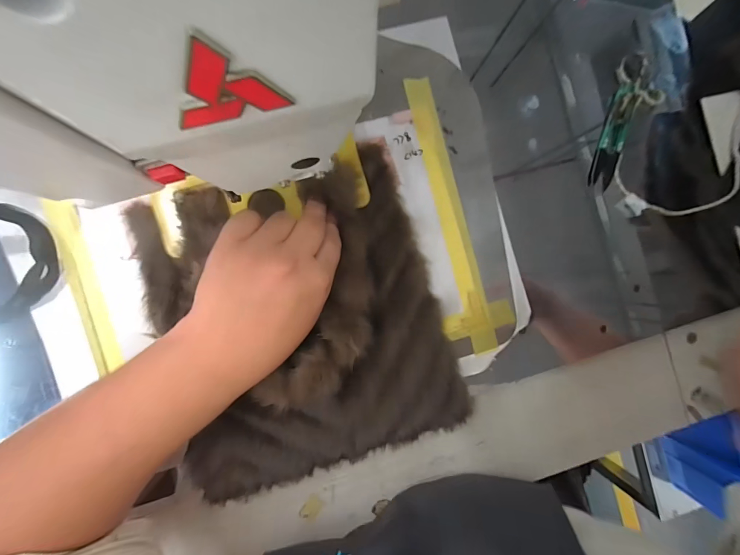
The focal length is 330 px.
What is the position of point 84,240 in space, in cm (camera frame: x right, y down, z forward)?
(-24.8, -3.2, 28.4)

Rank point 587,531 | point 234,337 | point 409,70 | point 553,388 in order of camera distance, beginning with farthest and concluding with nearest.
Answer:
point 553,388
point 409,70
point 587,531
point 234,337

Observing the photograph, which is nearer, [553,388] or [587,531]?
[587,531]

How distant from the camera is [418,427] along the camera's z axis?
298 mm

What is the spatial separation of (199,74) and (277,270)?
0.14 m

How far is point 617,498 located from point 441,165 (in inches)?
30.16

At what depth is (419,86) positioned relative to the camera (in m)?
0.31

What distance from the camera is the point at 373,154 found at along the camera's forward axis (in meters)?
0.30

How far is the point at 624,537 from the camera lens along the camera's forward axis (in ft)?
2.07

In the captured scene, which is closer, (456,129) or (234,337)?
(234,337)

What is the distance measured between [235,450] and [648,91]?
0.53 m

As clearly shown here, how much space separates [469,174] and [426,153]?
4.6cm

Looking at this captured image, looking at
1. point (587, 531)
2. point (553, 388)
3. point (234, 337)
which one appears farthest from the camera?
point (553, 388)

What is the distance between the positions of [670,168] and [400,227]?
1.380 ft

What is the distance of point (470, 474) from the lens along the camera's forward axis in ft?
1.09

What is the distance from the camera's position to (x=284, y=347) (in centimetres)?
23.3

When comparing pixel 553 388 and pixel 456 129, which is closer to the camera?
pixel 456 129

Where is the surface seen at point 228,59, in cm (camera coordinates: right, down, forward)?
(-3.9, -5.9, 8.9)

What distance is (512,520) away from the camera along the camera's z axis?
0.26m

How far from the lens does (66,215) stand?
28.3 cm

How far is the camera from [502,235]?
320mm

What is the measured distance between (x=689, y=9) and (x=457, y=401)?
0.53m

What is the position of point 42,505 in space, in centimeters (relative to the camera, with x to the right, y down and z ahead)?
(-20.3, 14.1, 20.2)
